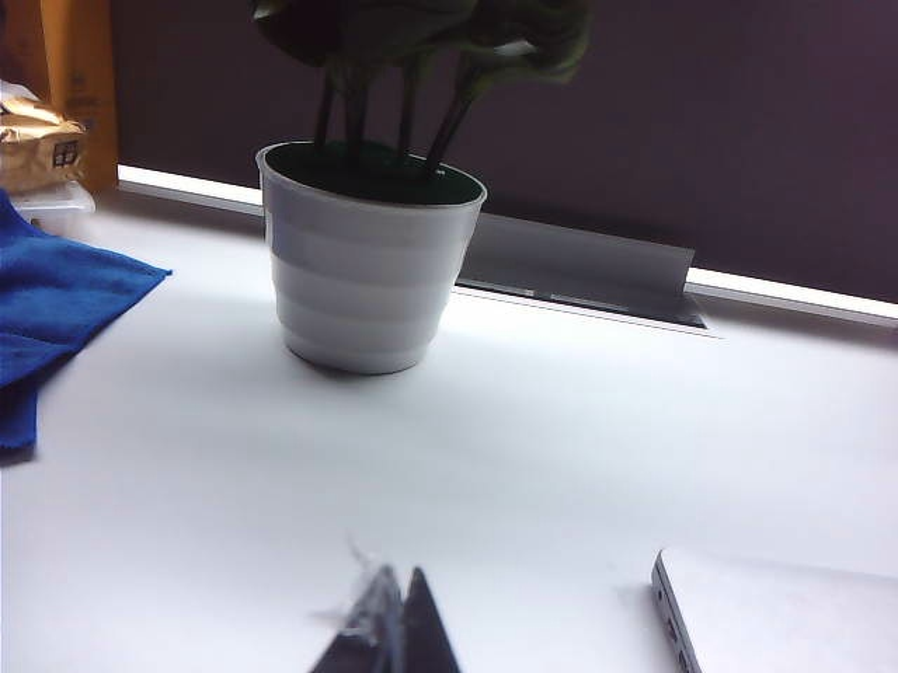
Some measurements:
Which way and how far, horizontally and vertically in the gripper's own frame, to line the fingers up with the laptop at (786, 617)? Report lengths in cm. To line the gripper up with the laptop at (786, 617) in its own frame, it should move 16 centimetres to the right and 18 centimetres down.
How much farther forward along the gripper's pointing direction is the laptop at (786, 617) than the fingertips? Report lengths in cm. I'd say 13 centimetres.
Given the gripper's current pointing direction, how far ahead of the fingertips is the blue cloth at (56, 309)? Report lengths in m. 0.33 metres from the fingertips.
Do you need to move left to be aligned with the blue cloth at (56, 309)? Yes.
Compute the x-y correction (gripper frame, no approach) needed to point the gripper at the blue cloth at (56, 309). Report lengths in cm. The gripper should go 28 centimetres to the left and 12 centimetres down.
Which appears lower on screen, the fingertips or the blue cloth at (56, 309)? The fingertips are lower in the shot.
